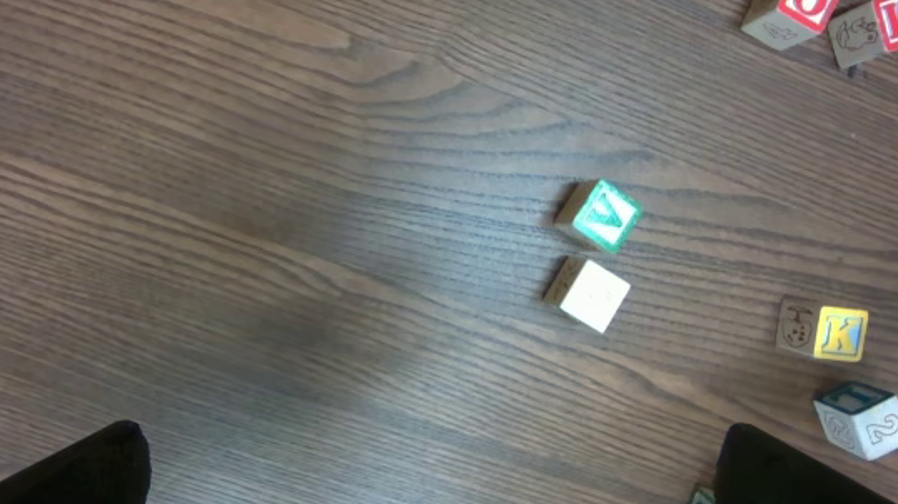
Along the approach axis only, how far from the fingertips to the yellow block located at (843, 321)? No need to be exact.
19 cm

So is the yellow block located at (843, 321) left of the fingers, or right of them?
right

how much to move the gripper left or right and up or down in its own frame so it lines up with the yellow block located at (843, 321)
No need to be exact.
right: 24 cm; down: 9 cm

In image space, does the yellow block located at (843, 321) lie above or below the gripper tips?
above

